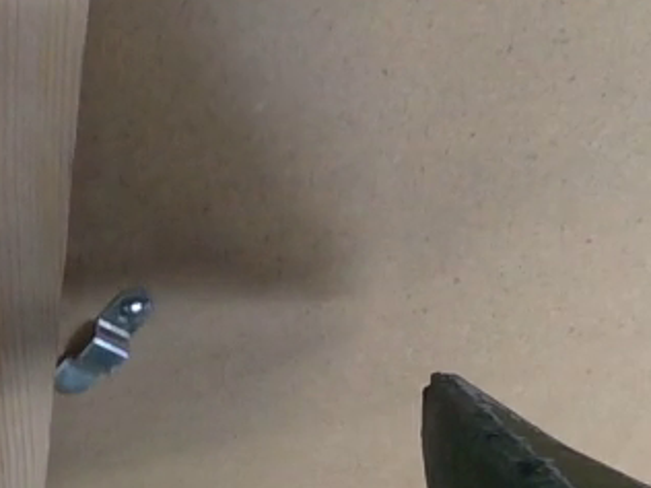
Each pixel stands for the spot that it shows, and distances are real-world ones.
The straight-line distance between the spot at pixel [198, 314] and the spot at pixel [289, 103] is 4.3 centimeters.
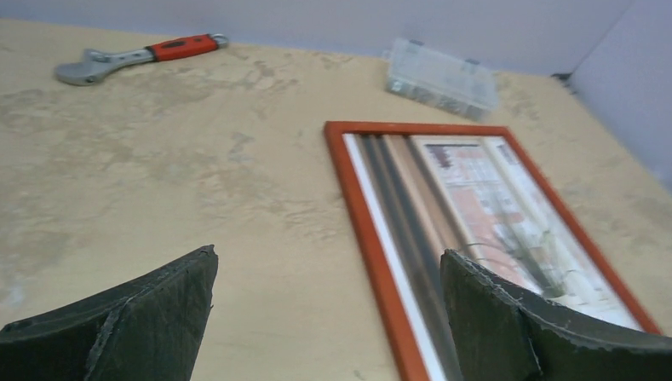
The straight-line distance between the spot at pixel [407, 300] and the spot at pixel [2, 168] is 44.2 centimeters.
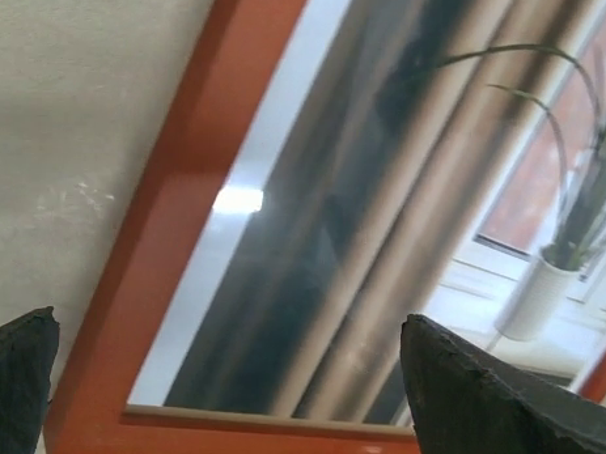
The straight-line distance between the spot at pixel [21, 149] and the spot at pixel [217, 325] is 10.1 centimeters.
